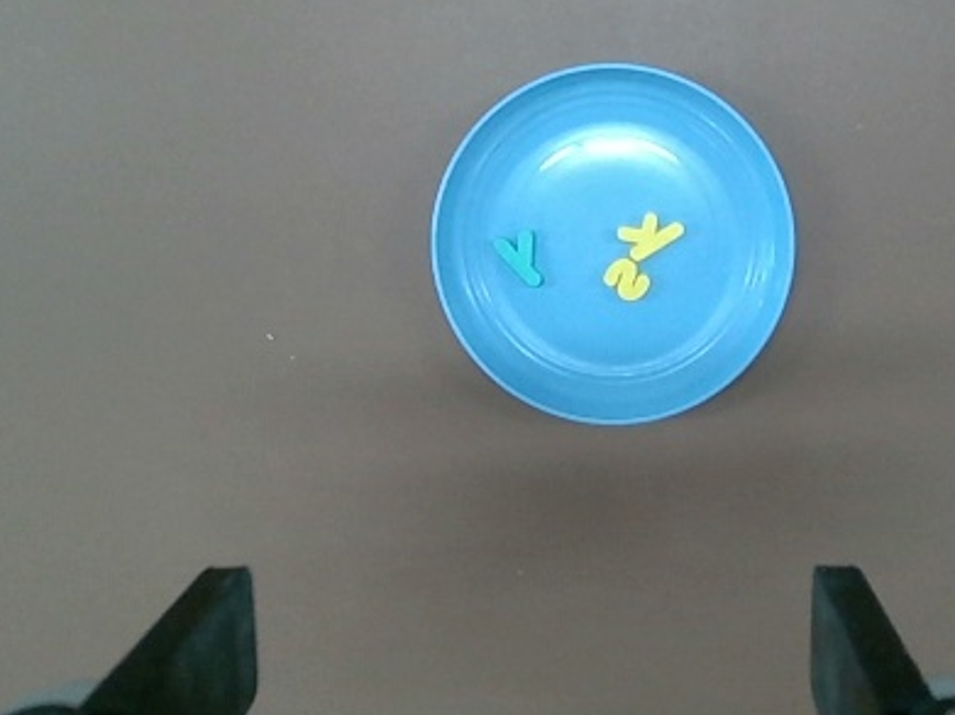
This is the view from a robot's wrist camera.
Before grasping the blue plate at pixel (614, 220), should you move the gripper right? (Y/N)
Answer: Y
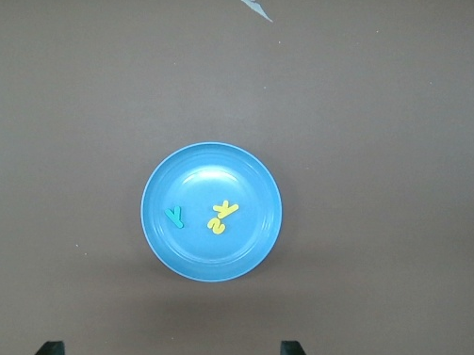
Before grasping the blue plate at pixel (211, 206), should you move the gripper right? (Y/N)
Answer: Y
